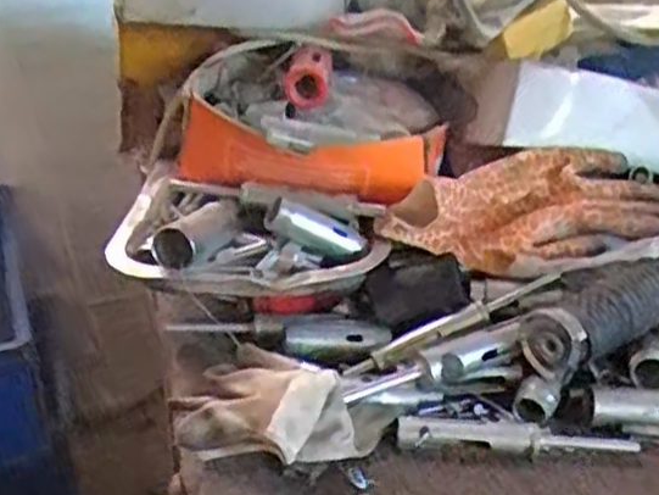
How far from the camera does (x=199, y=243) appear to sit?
543 mm

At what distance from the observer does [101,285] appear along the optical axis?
121.5 centimetres

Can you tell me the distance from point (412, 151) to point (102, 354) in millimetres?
860

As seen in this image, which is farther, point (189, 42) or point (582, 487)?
point (189, 42)

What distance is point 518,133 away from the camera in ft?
2.012

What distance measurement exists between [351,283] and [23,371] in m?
0.409

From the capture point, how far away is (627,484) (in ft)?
1.491

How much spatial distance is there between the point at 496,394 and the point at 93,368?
3.011ft

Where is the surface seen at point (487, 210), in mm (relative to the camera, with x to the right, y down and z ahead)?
(112, -26, 583)

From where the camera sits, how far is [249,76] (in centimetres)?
69.3

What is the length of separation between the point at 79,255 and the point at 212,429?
2.503 feet

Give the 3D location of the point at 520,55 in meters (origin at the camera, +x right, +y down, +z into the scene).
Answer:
(0.142, -0.142, 0.612)

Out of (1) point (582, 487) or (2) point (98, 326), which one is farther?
(2) point (98, 326)

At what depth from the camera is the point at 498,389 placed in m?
0.516

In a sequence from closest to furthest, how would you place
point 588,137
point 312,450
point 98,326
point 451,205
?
point 312,450 < point 451,205 < point 588,137 < point 98,326

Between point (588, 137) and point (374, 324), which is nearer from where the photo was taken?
point (374, 324)

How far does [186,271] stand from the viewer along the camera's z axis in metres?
0.532

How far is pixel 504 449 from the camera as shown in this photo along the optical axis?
18.57 inches

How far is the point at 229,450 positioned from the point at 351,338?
5.11 inches

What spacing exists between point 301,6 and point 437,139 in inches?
6.67

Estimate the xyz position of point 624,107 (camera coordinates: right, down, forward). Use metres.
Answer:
(0.229, -0.108, 0.637)

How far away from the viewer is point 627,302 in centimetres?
49.8

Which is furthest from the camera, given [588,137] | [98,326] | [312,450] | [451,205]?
[98,326]
